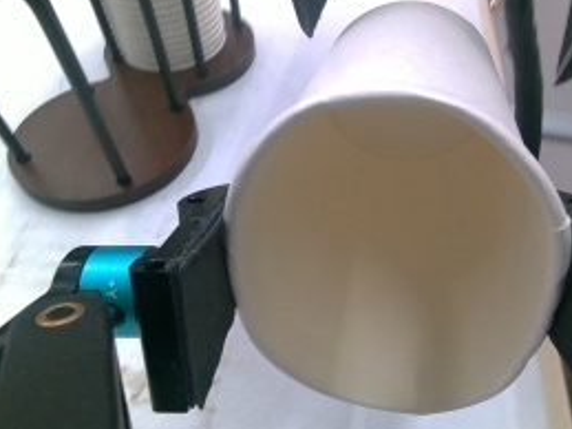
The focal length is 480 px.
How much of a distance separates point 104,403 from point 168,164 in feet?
0.780

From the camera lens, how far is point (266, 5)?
1.357 ft

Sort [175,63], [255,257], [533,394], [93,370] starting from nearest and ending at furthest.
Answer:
[93,370]
[255,257]
[533,394]
[175,63]

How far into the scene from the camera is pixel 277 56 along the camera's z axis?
1.199ft

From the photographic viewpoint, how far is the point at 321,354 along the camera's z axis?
0.318 feet

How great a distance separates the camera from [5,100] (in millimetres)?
347

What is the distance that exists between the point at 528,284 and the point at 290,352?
0.047 meters

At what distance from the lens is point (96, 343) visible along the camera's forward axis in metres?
0.065

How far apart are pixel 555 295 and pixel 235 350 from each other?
168 millimetres

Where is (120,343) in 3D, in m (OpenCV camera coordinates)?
(-0.074, 0.058, 0.224)

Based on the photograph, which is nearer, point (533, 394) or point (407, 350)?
point (407, 350)

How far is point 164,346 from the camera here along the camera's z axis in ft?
0.248

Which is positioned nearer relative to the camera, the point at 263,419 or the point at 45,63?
the point at 263,419

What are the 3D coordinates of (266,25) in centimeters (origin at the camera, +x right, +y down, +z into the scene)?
(-1.5, -15.4, 39.3)

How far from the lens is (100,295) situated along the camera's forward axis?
3.00 inches

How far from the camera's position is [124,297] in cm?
8.1

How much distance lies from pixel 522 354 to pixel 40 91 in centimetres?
36.0

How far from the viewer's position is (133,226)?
10.62 inches

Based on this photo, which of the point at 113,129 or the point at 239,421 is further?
the point at 113,129

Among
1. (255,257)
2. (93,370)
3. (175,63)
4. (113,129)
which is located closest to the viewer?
(93,370)

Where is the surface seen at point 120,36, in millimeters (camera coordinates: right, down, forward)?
(-109, -118, 330)

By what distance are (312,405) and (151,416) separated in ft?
0.219

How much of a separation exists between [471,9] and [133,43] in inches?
10.78
